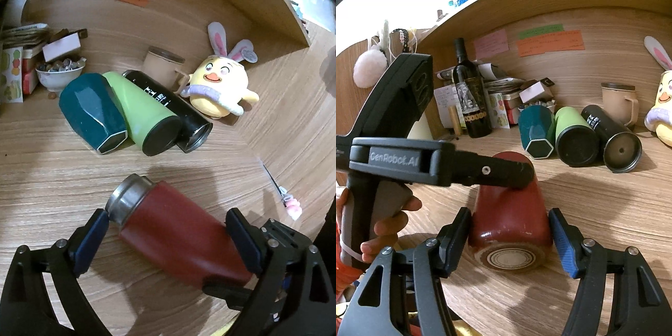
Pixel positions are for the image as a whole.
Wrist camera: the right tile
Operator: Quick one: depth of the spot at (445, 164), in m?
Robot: Approximately 0.065 meters.
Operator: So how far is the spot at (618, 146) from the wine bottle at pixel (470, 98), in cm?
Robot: The distance is about 35.2 centimeters.
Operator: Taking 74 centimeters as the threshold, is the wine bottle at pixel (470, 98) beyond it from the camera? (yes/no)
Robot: No.
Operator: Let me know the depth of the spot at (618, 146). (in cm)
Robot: 17.5 centimeters.
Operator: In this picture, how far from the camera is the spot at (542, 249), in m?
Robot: It's about 0.091 meters away.
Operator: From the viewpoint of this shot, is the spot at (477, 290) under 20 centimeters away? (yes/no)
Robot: Yes.
